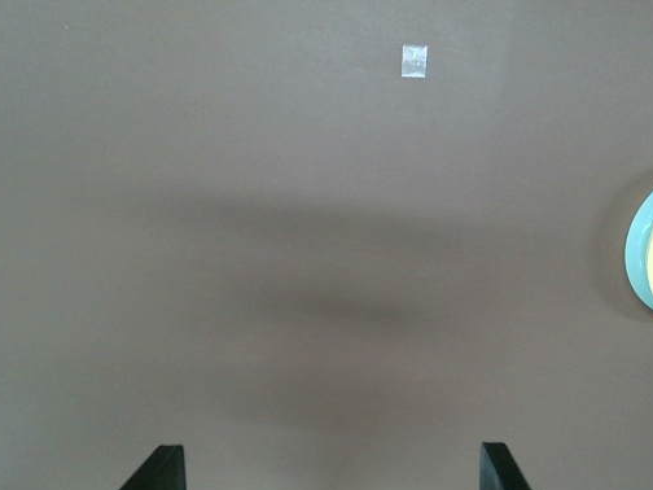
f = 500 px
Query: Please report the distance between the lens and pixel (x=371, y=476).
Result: 623 mm
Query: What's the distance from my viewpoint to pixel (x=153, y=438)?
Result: 627 mm
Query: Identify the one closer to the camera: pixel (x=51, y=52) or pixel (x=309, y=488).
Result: pixel (x=51, y=52)
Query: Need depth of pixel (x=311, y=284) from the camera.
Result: 562 mm
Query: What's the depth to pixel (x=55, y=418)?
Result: 628 mm
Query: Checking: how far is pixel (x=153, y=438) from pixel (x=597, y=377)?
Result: 547 mm
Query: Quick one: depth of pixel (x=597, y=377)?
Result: 569 mm
